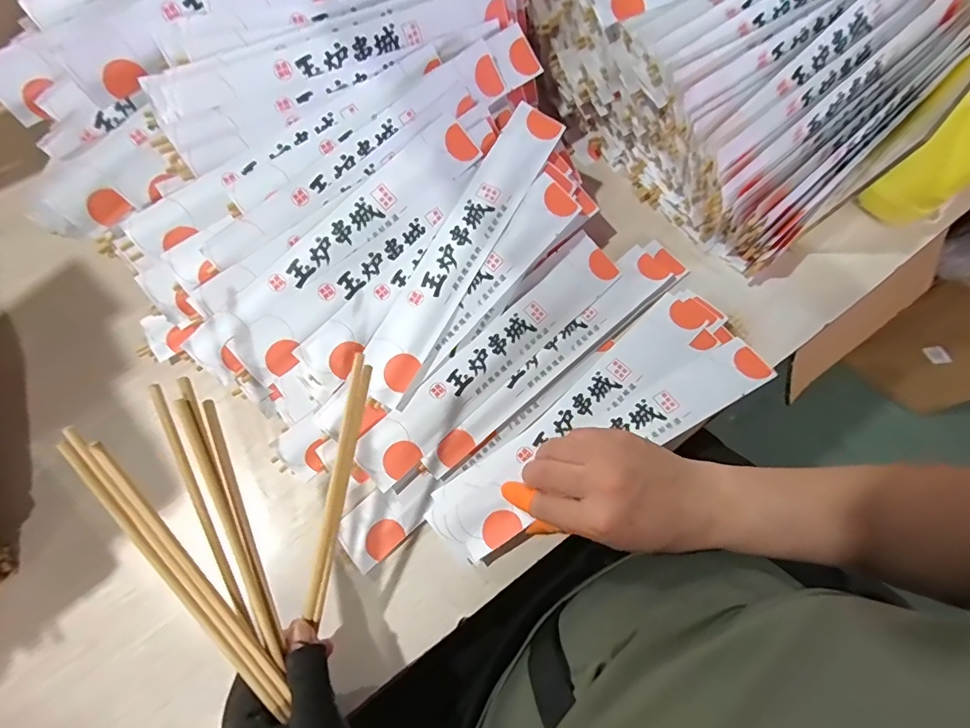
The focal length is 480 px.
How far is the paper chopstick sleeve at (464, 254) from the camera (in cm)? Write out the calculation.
Edges: (540, 110), (371, 396)
Actual size ≈ 27.4 cm
Size in pixels = √((540 - 371)² + (396 - 110)²) = 332 px
Depth = focal length × actual size / size in pixels = 480 × 27.4 / 332 = 39.6 cm
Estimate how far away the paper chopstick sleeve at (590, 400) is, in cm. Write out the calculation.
Edges: (446, 540), (715, 309)
Actual size ≈ 28.7 cm
Size in pixels = √((715 - 446)² + (540 - 309)²) = 355 px
Depth = focal length × actual size / size in pixels = 480 × 28.7 / 355 = 38.8 cm
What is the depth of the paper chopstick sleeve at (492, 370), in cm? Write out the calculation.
Edges: (366, 473), (607, 258)
Actual size ≈ 27.2 cm
Size in pixels = √((607 - 366)² + (473 - 258)²) = 323 px
Depth = focal length × actual size / size in pixels = 480 × 27.2 / 323 = 40.4 cm
